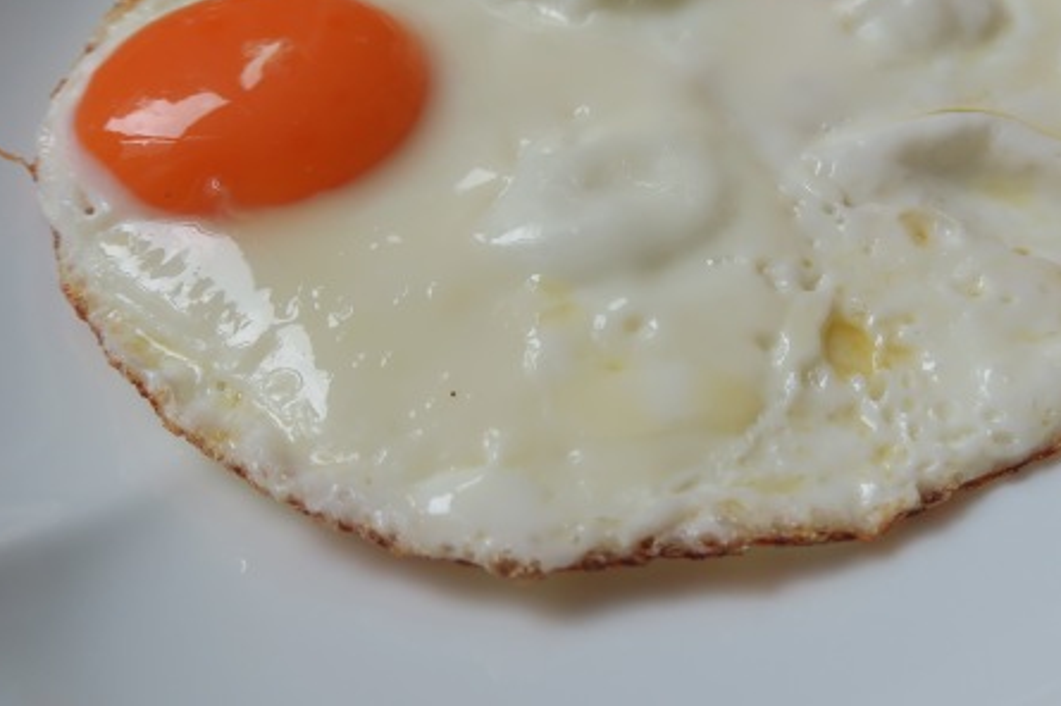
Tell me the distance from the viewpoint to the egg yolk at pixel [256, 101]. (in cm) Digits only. 21.1
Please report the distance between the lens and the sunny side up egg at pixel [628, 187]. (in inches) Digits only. 8.2
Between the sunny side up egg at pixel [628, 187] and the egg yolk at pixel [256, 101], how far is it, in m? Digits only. 0.046
